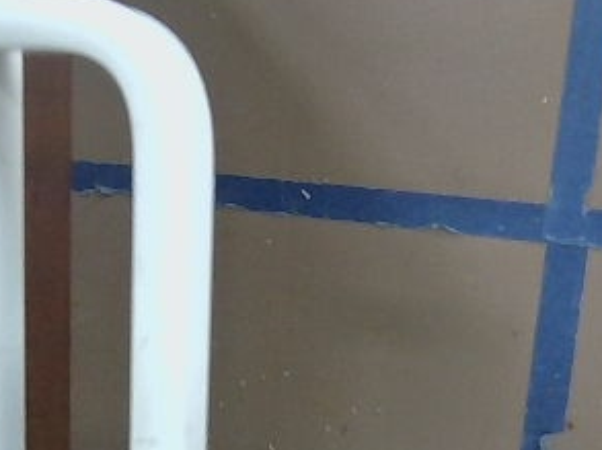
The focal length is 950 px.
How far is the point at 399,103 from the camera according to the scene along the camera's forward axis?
0.856ft

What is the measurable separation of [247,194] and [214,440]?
0.07 m

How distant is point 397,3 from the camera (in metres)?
0.26

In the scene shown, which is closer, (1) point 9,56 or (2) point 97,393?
(1) point 9,56

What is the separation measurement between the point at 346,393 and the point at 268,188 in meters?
0.06

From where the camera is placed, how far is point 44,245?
0.499 feet

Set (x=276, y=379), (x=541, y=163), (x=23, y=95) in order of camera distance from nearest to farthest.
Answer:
(x=23, y=95)
(x=541, y=163)
(x=276, y=379)

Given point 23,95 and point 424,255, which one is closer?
point 23,95

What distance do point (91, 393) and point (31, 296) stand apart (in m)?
0.15

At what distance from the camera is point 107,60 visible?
0.12m

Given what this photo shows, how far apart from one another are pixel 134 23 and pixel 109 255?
0.18 meters

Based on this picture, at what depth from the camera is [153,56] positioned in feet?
0.38

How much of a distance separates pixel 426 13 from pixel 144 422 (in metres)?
0.17

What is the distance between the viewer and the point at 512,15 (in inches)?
9.92

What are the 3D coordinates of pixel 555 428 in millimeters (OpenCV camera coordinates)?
(66, 53, 258)

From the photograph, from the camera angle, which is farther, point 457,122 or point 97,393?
point 97,393

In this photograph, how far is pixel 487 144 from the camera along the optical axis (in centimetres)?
25.6

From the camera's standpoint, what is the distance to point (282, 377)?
0.907 feet

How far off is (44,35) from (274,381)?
6.95 inches

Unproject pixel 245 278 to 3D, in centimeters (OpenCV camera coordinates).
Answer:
(-1.6, 1.5, 27.7)

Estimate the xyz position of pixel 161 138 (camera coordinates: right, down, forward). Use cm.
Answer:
(-1.7, -1.0, 11.5)

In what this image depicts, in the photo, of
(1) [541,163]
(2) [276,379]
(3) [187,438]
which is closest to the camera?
(3) [187,438]

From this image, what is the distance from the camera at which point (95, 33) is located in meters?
0.12
